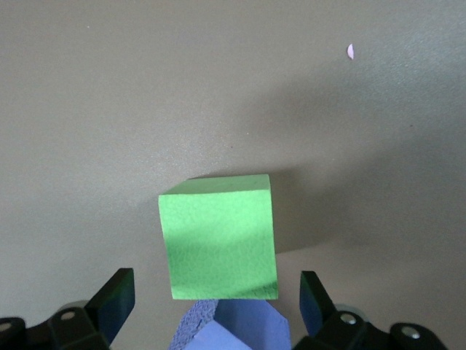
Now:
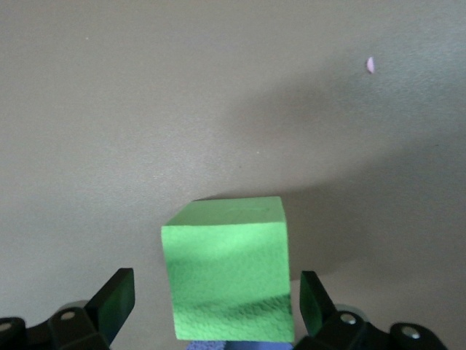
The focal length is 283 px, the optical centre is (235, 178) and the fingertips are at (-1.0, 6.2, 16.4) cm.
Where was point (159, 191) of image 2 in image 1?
[157, 170]
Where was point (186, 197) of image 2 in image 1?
[181, 176]
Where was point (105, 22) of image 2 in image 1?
[106, 12]
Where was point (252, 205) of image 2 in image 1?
[241, 180]
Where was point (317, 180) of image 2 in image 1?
[302, 159]
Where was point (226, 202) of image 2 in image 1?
[218, 179]
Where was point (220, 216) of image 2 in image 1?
[212, 188]
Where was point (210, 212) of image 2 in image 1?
[203, 186]
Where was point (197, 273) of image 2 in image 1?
[191, 239]
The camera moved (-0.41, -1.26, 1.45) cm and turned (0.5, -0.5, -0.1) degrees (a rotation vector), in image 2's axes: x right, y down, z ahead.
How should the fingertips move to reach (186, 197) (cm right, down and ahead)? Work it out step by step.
In image 1: (181, 176)
Lens distortion: small
With the camera's turn undone = (181, 176) rotated by (-0.5, 0.5, 0.1) degrees = (184, 178)
Parallax in y = 178 - 197 = -19 px
Pixels from centre = 178 - 178 = 0 px
Depth = (focal length * move down - pixels from centre * move ahead) / parallax = (283 * (-1.26) - 0 * 1.45) / (-19) = (-356.58 - 0) / (-19) = -356.58 / (-19) = 18.8 cm
Right of the camera = (x - centre x) * depth / focal length = (186 - 235) * 18.8 / 283 = -3.3 cm
Down from the camera = (y - centre y) * depth / focal length = (197 - 178) * 18.8 / 283 = 1.3 cm
From the fingertips = (right, down, depth) - fingertips = (-3.3, 1.3, 18.8) - (-1.0, 6.2, 16.4) = (-2.3, -4.9, 2.4) cm
If I closed now, would that point be between the fingertips? no
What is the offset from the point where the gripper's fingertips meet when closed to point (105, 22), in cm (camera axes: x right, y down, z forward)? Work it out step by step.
In image 1: (106, 12)
Lens distortion: small
With the camera's turn undone = (106, 12) rotated by (-0.5, 0.5, 0.1) degrees = (110, 16)
Parallax in y = 16 - 22 = -6 px, too small to triangulate
Depth by eye ≈ 18.2 cm
Right of the camera = (x - centre x) * depth / focal length = (105 - 235) * 18.2 / 283 = -8.4 cm
Down from the camera = (y - centre y) * depth / focal length = (22 - 178) * 18.2 / 283 = -10.0 cm
From the fingertips = (right, down, depth) - fingertips = (-8.4, -10.0, 18.2) - (-1.0, 6.2, 16.4) = (-7.4, -16.2, 1.8) cm
If I closed now, would that point be between the fingertips? no
